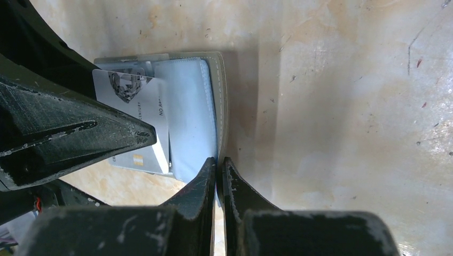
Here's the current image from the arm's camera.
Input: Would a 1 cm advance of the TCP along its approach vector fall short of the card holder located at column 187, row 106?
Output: yes
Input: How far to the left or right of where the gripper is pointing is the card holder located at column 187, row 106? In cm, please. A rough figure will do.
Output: 2 cm left
